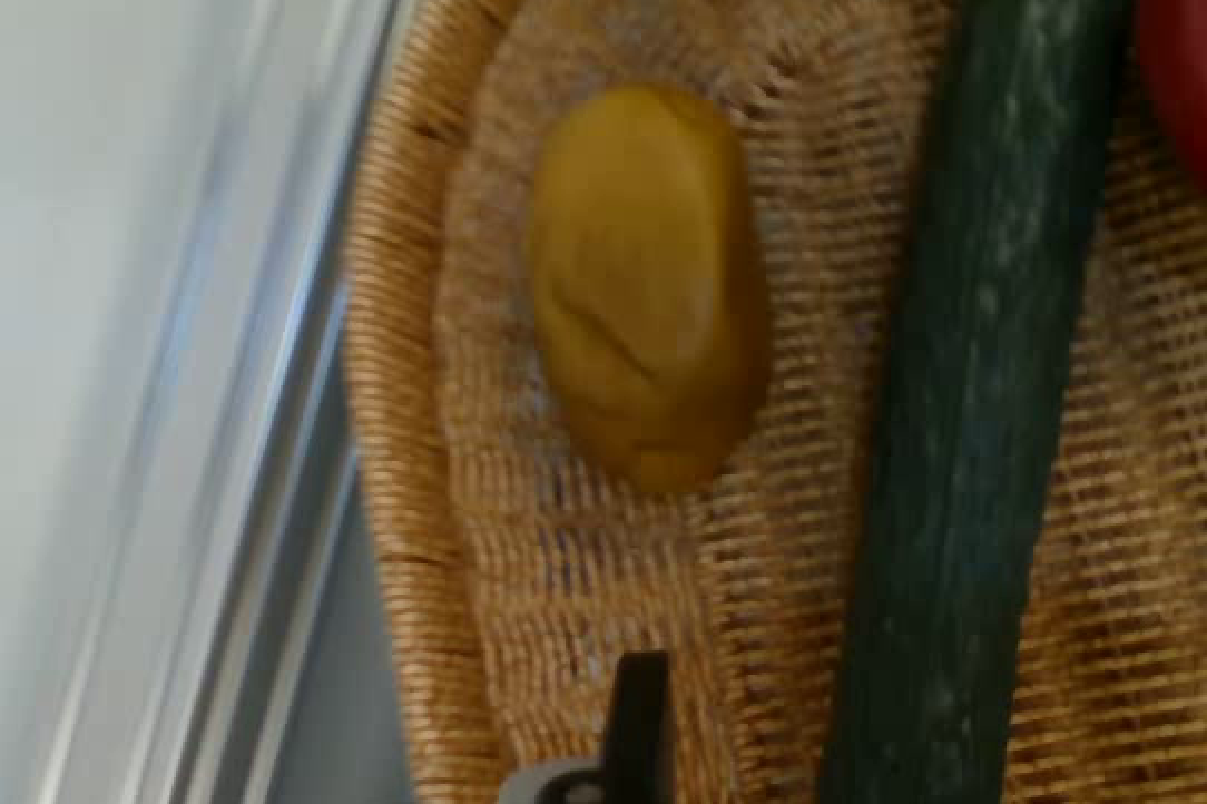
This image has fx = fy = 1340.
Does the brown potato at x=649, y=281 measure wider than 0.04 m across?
yes
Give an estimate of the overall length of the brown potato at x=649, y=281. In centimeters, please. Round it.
about 9 cm
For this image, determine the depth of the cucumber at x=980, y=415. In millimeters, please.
about 269 mm
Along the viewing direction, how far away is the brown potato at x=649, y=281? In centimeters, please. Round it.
about 29 cm
